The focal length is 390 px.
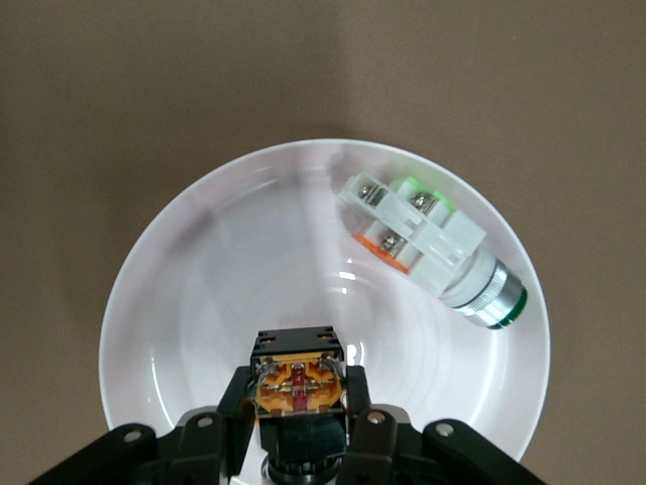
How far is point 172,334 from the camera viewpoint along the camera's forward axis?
0.546 ft

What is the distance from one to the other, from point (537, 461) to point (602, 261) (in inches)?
4.06

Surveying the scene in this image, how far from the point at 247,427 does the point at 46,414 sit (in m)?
0.100

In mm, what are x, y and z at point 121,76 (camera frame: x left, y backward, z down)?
(83, -158, -69)

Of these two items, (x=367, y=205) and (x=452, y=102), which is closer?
(x=367, y=205)

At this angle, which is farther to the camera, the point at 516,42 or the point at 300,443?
the point at 516,42

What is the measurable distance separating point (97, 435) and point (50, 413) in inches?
0.87

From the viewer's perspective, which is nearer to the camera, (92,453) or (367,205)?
(92,453)

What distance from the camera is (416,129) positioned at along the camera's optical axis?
17.0cm

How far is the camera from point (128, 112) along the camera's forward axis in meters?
0.160

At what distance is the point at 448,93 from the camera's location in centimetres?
16.9

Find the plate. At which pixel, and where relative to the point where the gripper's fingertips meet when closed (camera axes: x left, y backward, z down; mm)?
[202,292], offset (42, -3, -39)

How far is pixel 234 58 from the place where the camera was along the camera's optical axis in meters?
0.161

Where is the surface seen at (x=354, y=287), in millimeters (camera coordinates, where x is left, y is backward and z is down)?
(-13, -173, 19)

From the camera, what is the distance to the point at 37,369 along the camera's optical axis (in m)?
0.168

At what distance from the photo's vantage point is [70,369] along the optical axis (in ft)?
0.556

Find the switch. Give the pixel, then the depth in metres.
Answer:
[296,371], 0.142 metres

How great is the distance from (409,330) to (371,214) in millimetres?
66

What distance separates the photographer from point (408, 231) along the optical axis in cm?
13.6
